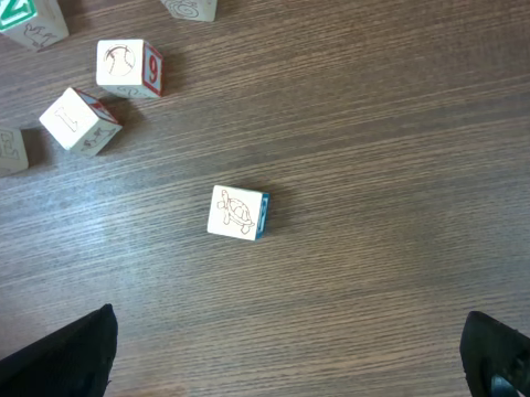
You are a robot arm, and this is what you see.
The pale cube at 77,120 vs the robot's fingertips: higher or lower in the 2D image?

Higher

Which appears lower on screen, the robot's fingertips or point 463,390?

Point 463,390

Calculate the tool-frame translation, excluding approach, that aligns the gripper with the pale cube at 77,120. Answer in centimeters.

Left: 13.6 cm and up: 2.1 cm

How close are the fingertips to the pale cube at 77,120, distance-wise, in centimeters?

Approximately 20.7 cm

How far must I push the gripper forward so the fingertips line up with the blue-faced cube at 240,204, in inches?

Approximately 4.8 in

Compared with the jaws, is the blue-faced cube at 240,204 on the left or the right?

Left

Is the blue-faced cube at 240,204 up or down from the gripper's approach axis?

Down

